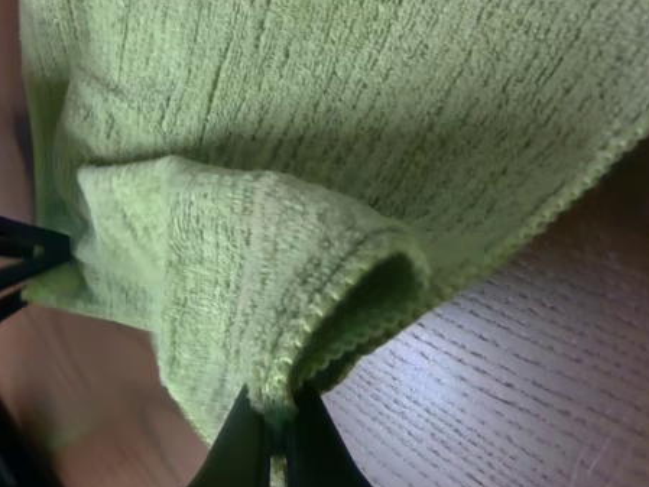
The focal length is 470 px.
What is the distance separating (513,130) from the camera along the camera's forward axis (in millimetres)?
129

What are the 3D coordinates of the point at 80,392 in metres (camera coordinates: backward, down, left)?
(-0.317, 0.107, 0.175)

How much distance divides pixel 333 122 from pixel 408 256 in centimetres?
7.0

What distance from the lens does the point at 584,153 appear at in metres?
0.122

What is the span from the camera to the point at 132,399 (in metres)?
0.275

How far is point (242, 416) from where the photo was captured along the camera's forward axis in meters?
0.075

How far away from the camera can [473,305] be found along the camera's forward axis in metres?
0.148

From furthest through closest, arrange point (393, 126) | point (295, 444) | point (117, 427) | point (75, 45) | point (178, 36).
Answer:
point (117, 427)
point (75, 45)
point (178, 36)
point (393, 126)
point (295, 444)

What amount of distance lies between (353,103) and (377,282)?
71mm

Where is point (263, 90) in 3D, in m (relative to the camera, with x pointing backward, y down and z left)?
(-0.172, -0.057, 0.023)

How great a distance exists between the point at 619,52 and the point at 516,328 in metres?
0.075

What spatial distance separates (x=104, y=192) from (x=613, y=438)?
0.215 metres

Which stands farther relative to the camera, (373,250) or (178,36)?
(178,36)

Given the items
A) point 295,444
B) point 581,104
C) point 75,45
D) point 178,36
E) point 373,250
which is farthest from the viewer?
point 75,45

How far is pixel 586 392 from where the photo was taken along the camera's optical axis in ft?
0.440

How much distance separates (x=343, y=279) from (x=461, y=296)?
0.225 ft

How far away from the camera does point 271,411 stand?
78 mm

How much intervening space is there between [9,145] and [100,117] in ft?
0.501

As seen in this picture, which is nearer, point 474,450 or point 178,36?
point 474,450

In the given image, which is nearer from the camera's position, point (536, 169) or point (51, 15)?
point (536, 169)

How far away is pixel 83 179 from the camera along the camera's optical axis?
9.20 inches

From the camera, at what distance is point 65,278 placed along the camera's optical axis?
10.48 inches

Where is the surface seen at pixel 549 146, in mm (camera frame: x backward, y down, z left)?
(-126, -25, -57)
